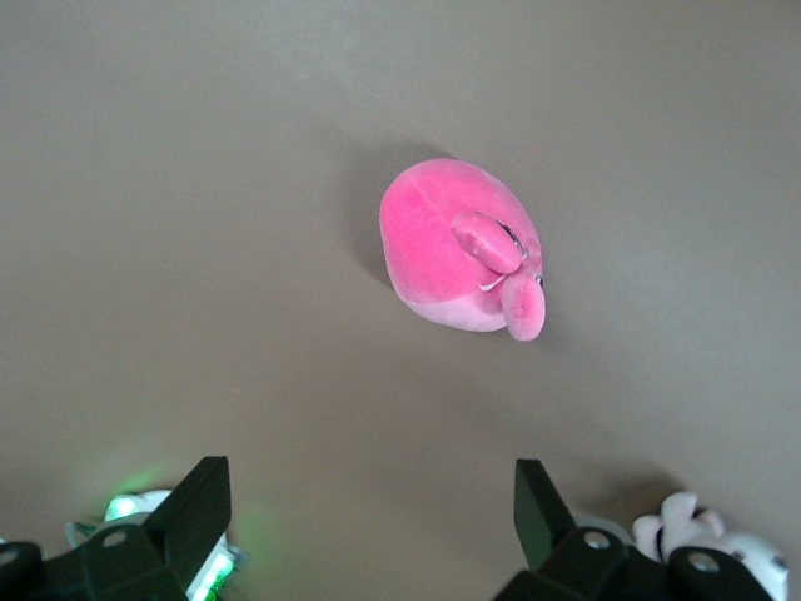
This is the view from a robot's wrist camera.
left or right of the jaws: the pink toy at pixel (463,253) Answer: Right
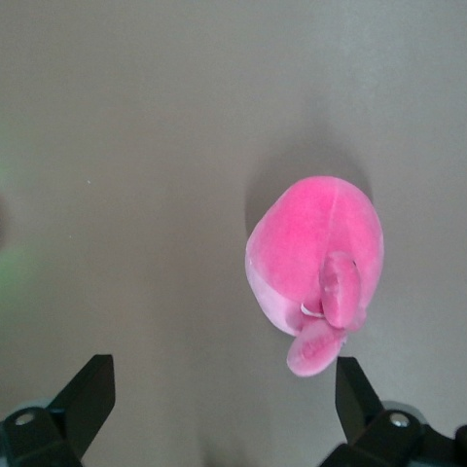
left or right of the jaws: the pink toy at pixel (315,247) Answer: Right
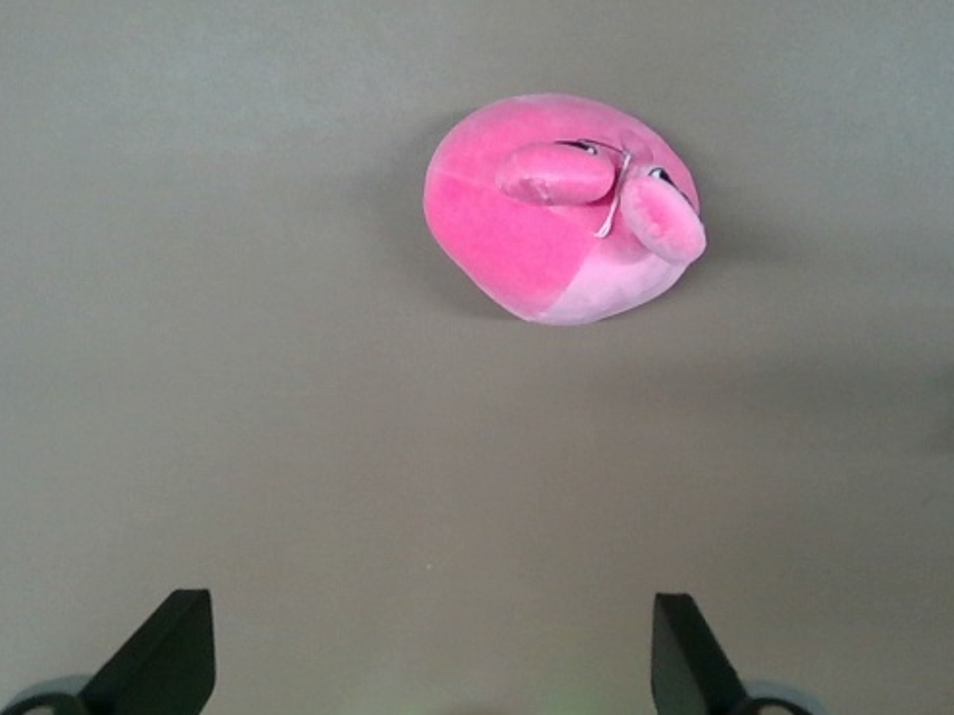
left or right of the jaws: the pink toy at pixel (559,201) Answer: Right
